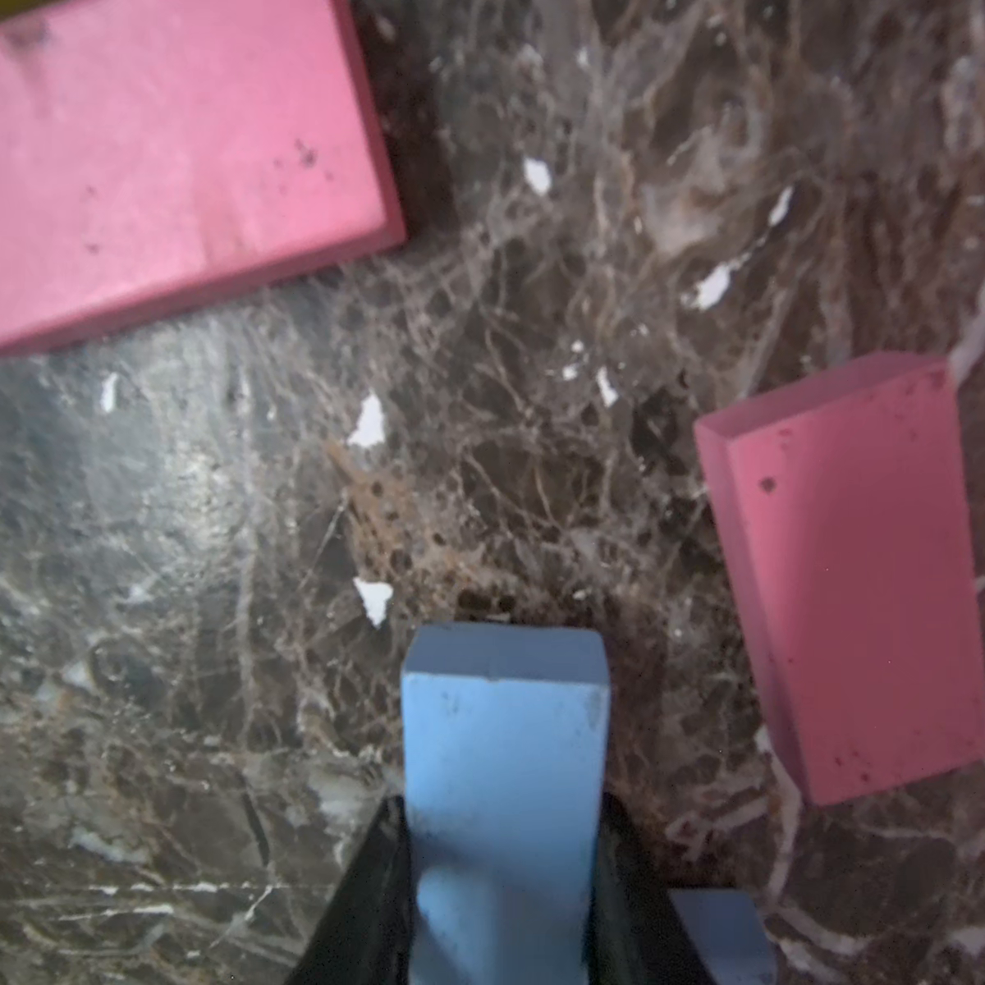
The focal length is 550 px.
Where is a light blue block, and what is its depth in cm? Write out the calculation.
Position in the image: (501, 689)
Edge pixels: (406, 804), (599, 804)
Size in the image = 599 - 406 = 193 px
Actual size ≈ 2.8 cm
Distance = focal length × actual size / size in the image = 550 × 2.8 / 193 = 8.0 cm
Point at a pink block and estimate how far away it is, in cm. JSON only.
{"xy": [112, 162], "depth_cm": 6.3}
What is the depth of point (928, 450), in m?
0.072
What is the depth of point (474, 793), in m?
0.081
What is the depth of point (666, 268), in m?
0.078
